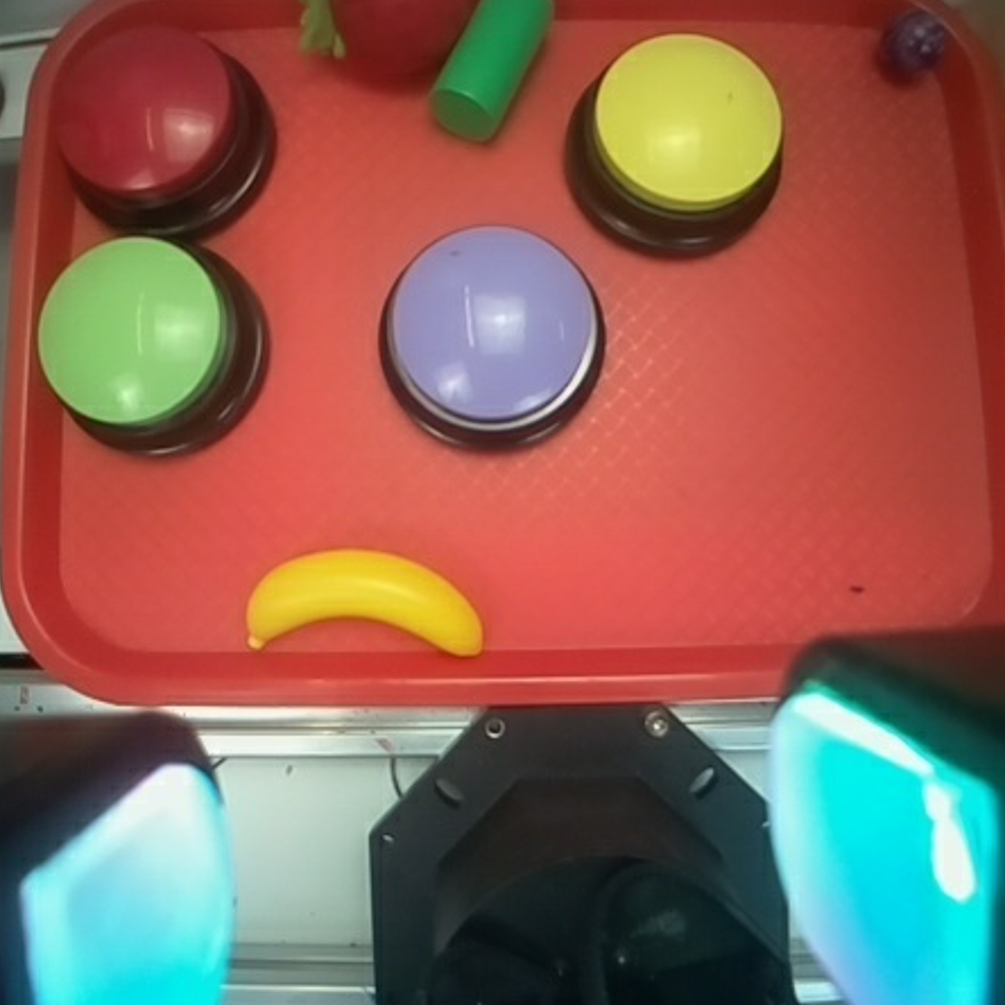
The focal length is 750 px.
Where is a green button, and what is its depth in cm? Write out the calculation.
Position in the image: (130, 331)
Opposite edges: (132, 238), (132, 424)
Apparent span = 424 - 238 = 186 px
Real span ≈ 6.8 cm
Depth = focal length · real span / apparent span = 750 · 6.8 / 186 = 27.4 cm
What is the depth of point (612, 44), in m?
0.309
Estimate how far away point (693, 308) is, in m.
0.298
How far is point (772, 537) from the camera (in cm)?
29.1
